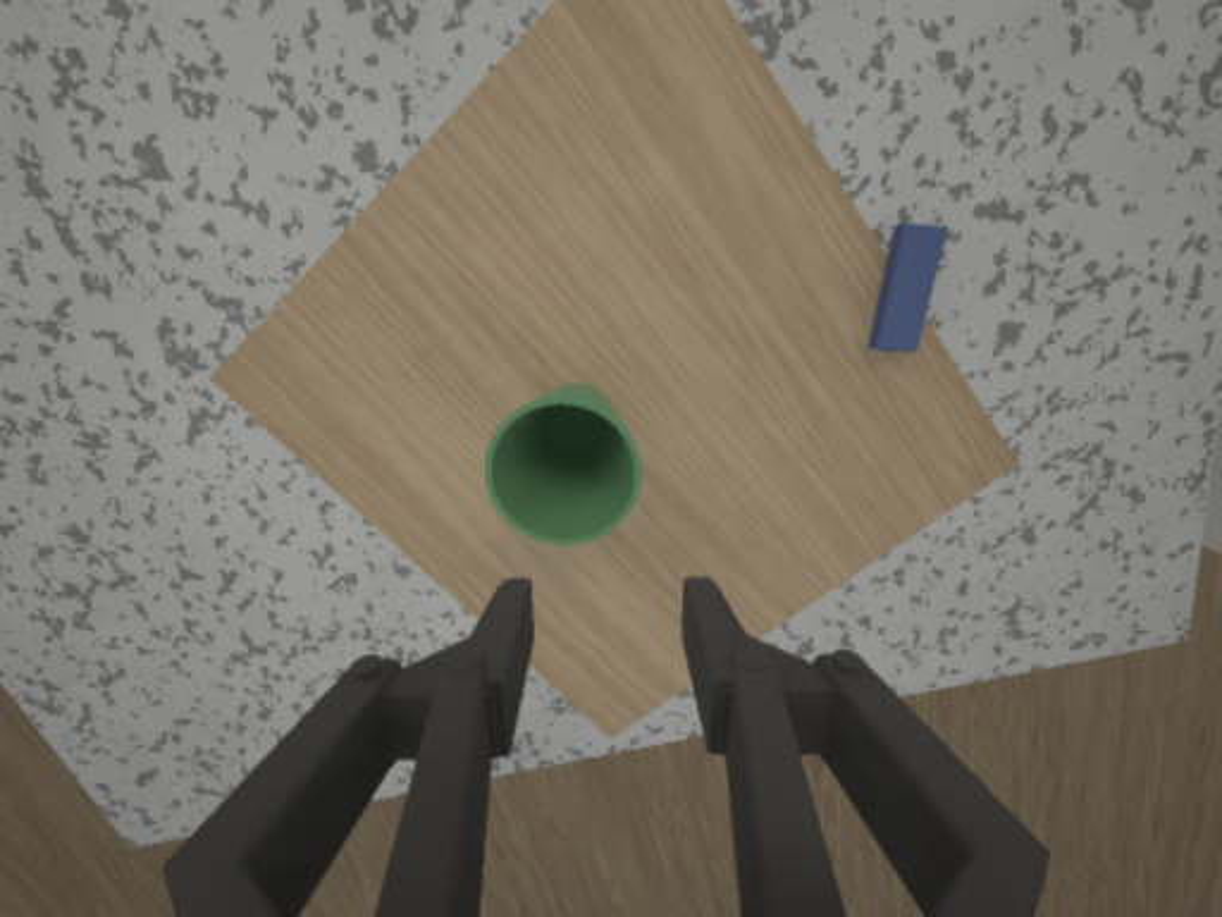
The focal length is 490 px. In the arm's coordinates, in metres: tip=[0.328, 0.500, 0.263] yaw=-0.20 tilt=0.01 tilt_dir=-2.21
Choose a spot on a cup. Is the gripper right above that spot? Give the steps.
Cup: at (564, 466)
Spot straight below the gripper: (607, 411)
Gap right in the picture ≈ -0.026 m
Gap up in the picture ≈ -0.030 m
Picture right, in the arm's axes = (cos(yaw), sin(yaw)) = (cos(-0.20), sin(-0.20)) = (0.980, -0.199)
Picture up, in the arm's axes = (-sin(yaw), cos(yaw)) = (0.199, 0.980)
Move = gap right × picture right + gap up × picture up = -0.026 × (0.980, -0.199) + (-0.030) × (0.199, 0.980) = (-0.031, -0.024) m
Goal = tip + move = (0.328, 0.500) + (-0.031, -0.024) = (0.297, 0.476) m
Distance to move = √((-0.031)² + (-0.024)²) = 0.039 m
Lined up (within 0.02 m)? 0.039 ≥ 0.02, so no
